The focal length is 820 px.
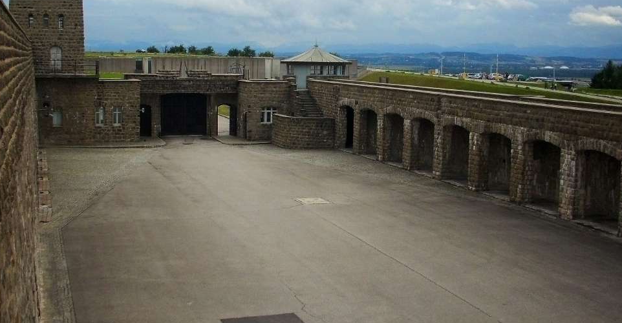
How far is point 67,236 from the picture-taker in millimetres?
18468

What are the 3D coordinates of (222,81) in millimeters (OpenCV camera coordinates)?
(-4432, -4042, 40982)

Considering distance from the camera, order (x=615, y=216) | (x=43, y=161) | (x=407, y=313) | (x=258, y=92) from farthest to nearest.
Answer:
(x=258, y=92) > (x=43, y=161) > (x=615, y=216) > (x=407, y=313)

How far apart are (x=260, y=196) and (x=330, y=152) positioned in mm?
12097

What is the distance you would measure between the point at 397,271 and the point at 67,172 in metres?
16.0

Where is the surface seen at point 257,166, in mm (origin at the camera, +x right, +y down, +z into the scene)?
(-2028, 184, 31089)

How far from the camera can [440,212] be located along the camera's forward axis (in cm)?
2257

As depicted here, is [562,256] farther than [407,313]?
Yes

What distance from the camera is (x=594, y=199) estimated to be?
883 inches

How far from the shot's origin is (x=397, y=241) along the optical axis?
18938 mm

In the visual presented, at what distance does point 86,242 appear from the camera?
17905 mm

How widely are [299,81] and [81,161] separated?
47.3 feet

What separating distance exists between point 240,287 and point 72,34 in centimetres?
2569

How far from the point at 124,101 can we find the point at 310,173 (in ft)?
40.6

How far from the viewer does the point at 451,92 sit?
2989 centimetres

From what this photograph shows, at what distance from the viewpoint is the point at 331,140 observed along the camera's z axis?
3796cm

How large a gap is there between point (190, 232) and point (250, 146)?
752 inches

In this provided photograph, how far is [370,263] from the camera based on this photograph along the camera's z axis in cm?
1689

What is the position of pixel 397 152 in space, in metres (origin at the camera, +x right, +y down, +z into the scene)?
(3.57, -0.36, 34.04)

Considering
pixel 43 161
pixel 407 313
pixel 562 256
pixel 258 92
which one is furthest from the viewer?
pixel 258 92

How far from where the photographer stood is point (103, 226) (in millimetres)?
19683

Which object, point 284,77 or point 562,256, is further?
point 284,77

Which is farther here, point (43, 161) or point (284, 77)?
point (284, 77)
